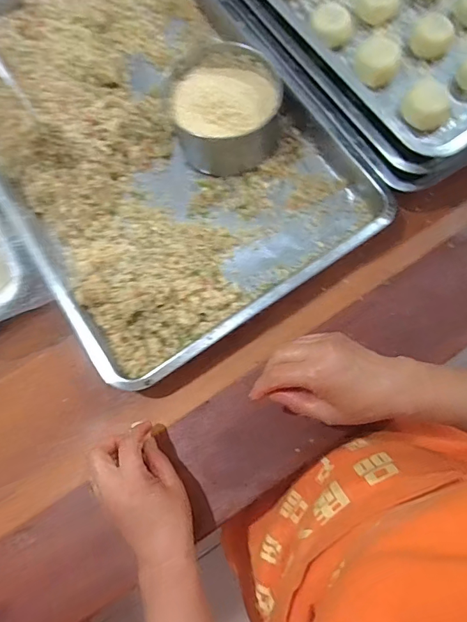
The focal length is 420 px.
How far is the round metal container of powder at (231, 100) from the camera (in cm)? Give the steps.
Endpoints: (224, 41), (224, 177)
True size ≈ 17.6 cm
Apparent size = 177 − 41 = 136 px
Depth = focal length × true size ÷ apparent size = 420 × 17.6 ÷ 136 = 54.4 cm
